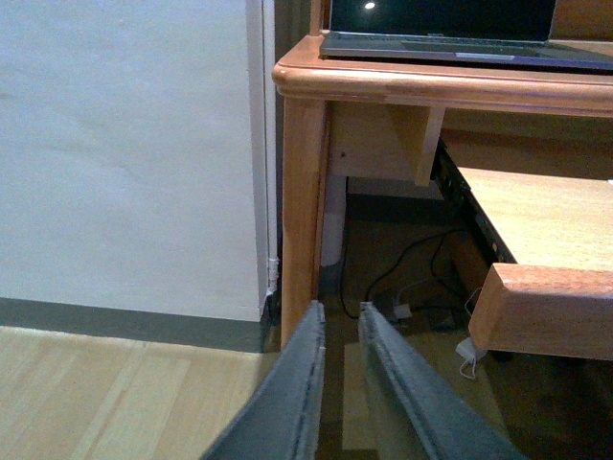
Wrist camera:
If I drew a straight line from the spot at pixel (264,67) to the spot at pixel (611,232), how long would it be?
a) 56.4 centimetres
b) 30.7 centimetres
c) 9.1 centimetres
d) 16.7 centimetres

a)

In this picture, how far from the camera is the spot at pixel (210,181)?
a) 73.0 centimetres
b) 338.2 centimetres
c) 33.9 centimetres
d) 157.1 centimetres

a)

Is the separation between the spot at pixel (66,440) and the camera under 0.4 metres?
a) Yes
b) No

b)

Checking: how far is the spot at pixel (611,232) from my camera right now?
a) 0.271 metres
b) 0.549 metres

a)

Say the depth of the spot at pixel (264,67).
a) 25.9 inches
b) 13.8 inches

a)

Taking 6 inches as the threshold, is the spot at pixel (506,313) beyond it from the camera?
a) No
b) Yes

b)

